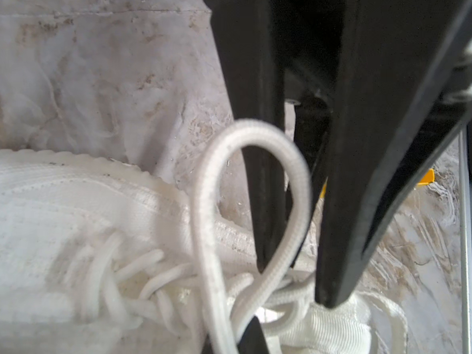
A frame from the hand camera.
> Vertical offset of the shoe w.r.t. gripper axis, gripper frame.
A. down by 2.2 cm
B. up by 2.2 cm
B. up by 2.2 cm
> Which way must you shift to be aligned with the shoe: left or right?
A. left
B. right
A. left
